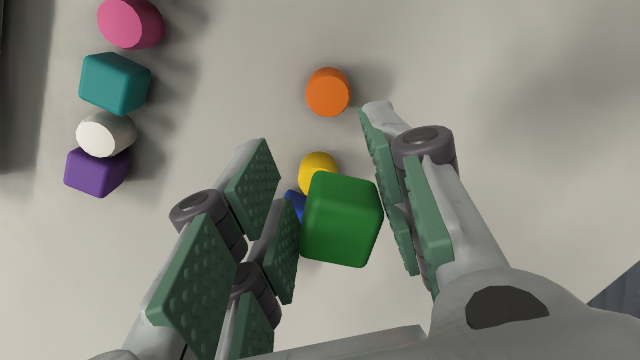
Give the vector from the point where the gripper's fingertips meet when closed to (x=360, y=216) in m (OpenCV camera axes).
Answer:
(0.012, 0.008, -0.005)

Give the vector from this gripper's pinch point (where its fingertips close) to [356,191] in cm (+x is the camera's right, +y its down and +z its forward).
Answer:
(1.2, -0.1, 0.5)

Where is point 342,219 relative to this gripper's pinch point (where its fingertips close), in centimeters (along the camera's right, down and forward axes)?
(0.5, 1.0, -0.5)

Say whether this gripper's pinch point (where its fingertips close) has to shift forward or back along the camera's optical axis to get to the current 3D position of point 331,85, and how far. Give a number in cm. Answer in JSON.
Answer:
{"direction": "forward", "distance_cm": 7.4}

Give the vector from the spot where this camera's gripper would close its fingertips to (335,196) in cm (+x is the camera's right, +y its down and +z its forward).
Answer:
(0.3, 0.1, -0.3)

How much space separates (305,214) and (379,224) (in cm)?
3.0

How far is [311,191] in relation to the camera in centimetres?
13.1

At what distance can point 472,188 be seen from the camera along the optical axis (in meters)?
0.26

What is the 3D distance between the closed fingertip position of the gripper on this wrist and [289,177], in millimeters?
136

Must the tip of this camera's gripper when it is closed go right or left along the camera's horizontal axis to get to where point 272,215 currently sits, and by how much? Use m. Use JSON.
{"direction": "left", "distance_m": 0.023}

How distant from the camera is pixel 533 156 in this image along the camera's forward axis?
25.0 cm

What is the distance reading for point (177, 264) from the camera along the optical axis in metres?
0.07

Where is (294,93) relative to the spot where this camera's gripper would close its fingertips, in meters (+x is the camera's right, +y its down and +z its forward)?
(-0.021, -0.067, 0.103)

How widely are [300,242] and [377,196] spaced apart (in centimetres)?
3.7

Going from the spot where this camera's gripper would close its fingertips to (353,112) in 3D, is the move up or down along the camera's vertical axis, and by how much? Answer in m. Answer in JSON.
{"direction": "up", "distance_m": 0.055}

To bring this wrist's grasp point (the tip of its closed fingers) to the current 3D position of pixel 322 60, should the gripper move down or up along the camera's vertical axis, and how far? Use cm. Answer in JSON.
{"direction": "up", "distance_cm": 8.7}

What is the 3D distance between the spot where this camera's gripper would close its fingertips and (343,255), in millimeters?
26

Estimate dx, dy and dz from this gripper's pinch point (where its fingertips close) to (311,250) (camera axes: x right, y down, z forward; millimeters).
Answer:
(-7, 23, 2)

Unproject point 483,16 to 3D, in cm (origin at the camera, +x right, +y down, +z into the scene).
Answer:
(10.4, -10.4, 20.8)

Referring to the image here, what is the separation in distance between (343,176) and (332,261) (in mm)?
37
